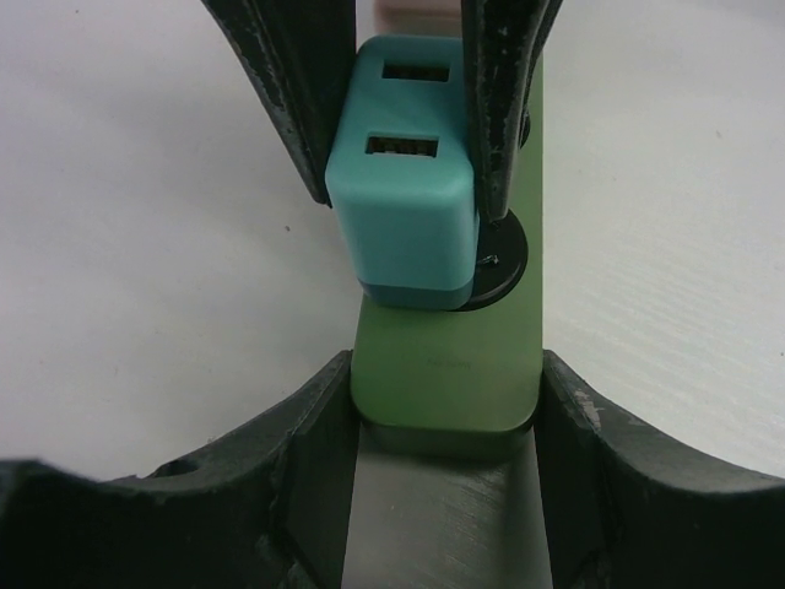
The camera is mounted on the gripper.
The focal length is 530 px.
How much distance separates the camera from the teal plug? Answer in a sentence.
I'd estimate 8.9 cm.

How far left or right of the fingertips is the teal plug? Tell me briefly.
0.8 cm to the left, approximately.

